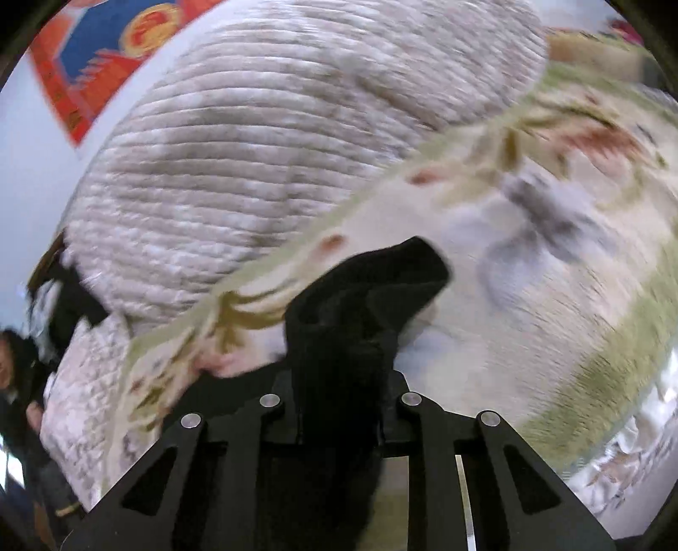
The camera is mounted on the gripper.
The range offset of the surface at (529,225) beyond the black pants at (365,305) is six centimetres.
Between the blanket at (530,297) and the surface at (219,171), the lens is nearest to the blanket at (530,297).
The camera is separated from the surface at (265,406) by seven centimetres.
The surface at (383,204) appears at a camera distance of thirty-six centimetres.
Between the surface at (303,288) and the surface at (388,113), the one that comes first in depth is the surface at (303,288).
